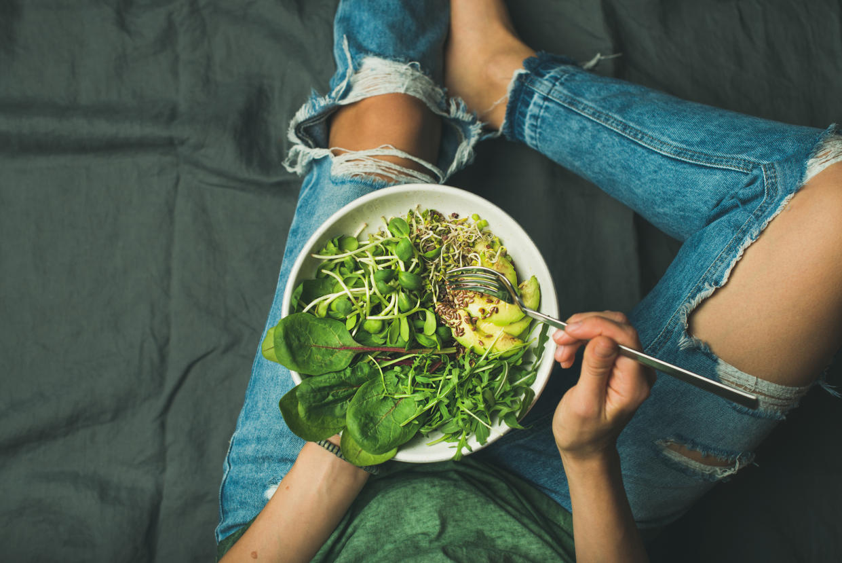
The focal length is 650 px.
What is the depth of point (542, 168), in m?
0.654
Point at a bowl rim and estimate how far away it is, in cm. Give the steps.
Position in the image: (465, 196)
Opposite edges: (346, 204), (543, 388)
Apparent size = √((543 - 346)² + (388 - 204)²) = 270 px
Actual size ≈ 17.7 cm
Distance = focal length × actual size / apparent size = 650 × 17.7 / 270 = 42.6 cm
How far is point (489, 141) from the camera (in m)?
0.662
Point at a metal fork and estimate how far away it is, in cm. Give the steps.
Position in the image: (512, 297)
Opposite edges: (449, 271), (757, 405)
Apparent size = √((757 - 449)² + (405 - 271)²) = 336 px
Actual size ≈ 21.1 cm
Distance = focal length × actual size / apparent size = 650 × 21.1 / 336 = 40.8 cm
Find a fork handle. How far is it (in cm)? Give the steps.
Position in the image: (670, 369)
Opposite edges: (523, 308), (757, 405)
Apparent size = √((757 - 523)² + (405 - 308)²) = 253 px
Actual size ≈ 12.5 cm
Distance = focal length × actual size / apparent size = 650 × 12.5 / 253 = 32.1 cm
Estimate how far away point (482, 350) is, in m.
0.410
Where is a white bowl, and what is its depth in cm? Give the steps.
Position in the image: (446, 206)
Opposite edges: (380, 191), (531, 406)
Apparent size = √((531 - 380)² + (406 - 191)²) = 263 px
Actual size ≈ 17.7 cm
Distance = focal length × actual size / apparent size = 650 × 17.7 / 263 = 43.7 cm
